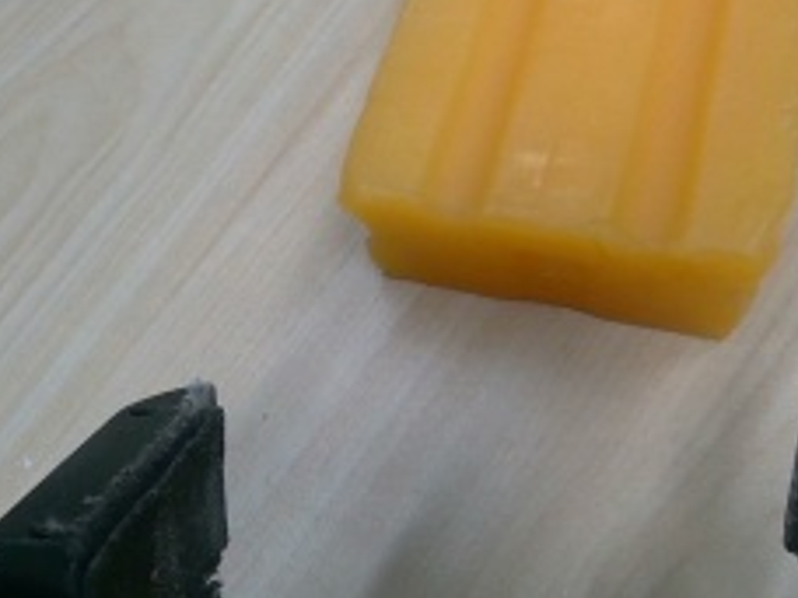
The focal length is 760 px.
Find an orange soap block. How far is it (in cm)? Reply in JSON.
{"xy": [579, 145], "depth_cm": 12.1}
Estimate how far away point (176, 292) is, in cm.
16.1
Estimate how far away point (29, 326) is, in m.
0.164
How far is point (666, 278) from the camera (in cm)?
11.9
